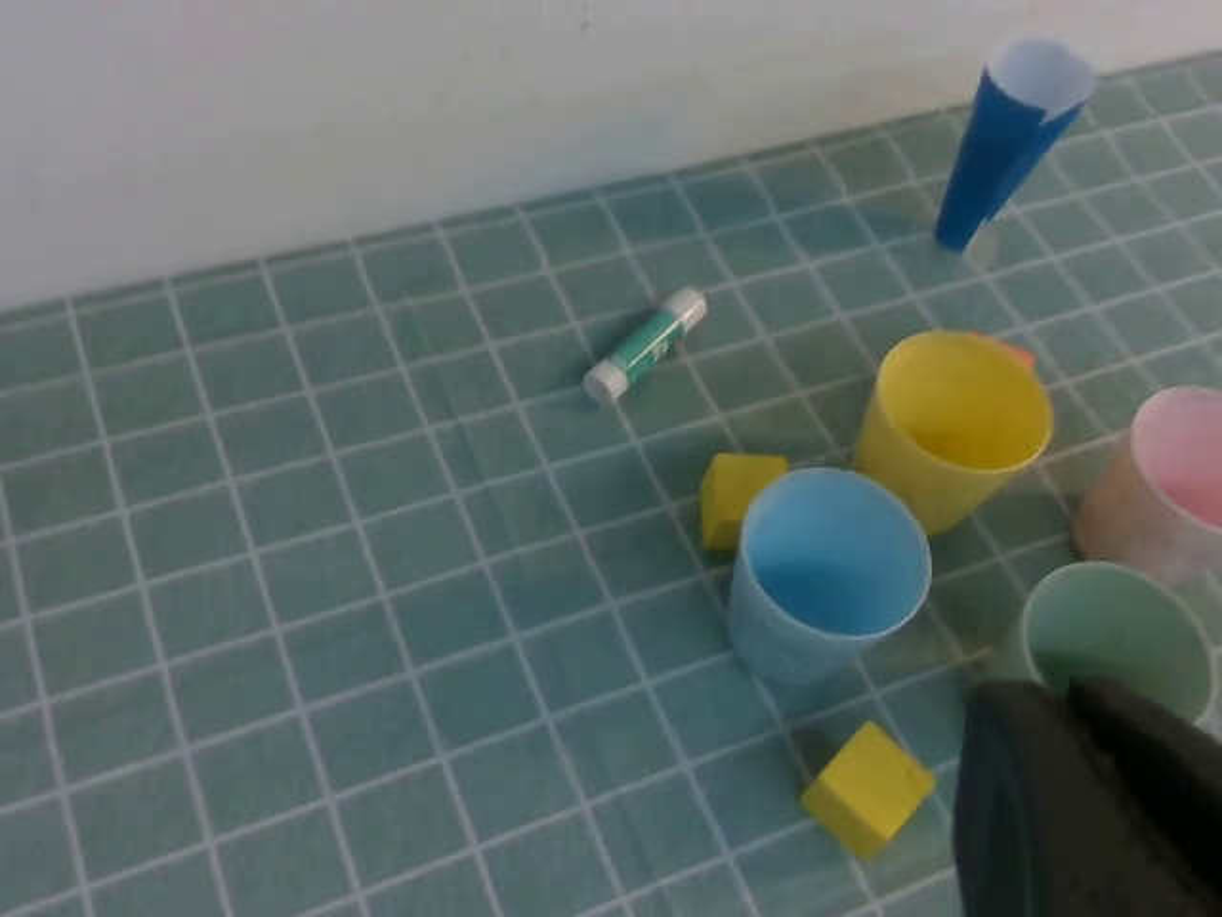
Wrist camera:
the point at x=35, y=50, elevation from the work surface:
14.2cm
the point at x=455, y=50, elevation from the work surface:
10.6cm
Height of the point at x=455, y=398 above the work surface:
0.0cm
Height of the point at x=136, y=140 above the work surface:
8.7cm
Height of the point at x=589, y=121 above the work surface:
4.6cm
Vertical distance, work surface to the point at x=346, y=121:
7.6cm
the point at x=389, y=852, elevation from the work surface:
0.0cm
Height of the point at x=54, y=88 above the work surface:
12.2cm
